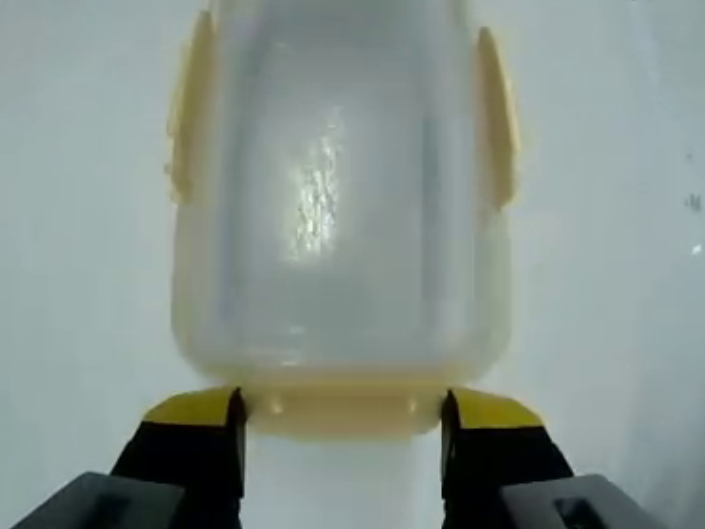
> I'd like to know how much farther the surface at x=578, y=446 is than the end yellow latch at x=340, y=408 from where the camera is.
93 millimetres
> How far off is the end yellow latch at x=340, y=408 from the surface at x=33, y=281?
189 millimetres
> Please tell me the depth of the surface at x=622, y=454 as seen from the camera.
216 millimetres
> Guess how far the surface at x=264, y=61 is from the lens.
176 millimetres
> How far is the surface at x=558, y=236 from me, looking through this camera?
218 millimetres
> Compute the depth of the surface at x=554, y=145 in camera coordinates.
222 millimetres
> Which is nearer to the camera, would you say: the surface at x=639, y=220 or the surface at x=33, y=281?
the surface at x=33, y=281
